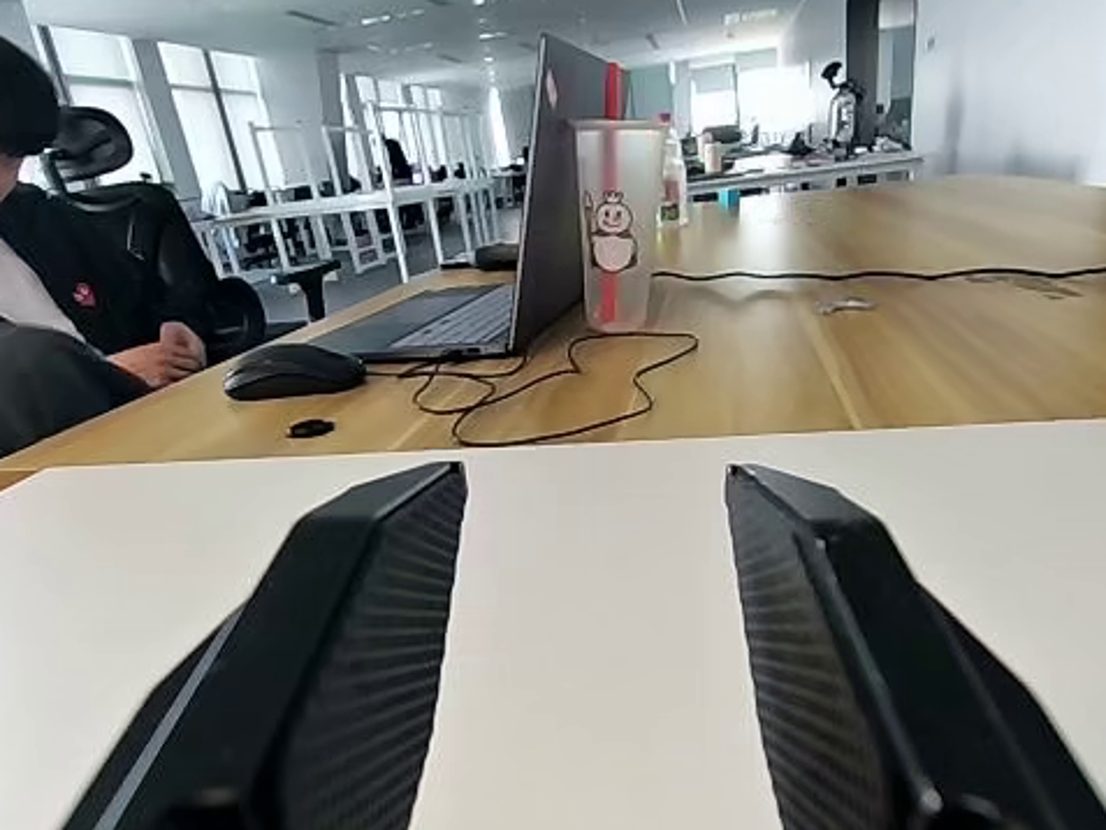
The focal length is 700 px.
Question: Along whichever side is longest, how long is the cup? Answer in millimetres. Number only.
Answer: 164

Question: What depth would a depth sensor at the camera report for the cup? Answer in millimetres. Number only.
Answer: 568

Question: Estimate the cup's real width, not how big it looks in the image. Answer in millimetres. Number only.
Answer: 65

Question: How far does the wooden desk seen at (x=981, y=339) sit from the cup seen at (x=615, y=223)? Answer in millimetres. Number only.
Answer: 286

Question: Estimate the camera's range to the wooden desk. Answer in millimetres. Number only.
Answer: 480

